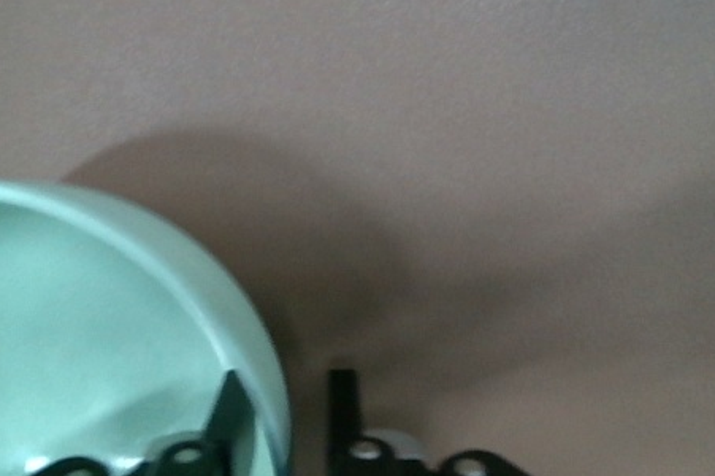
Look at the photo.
Follow the gripper's pointing line: does it get within 36 millimetres of the green bowl at (16, 326)? Return a boolean.
false
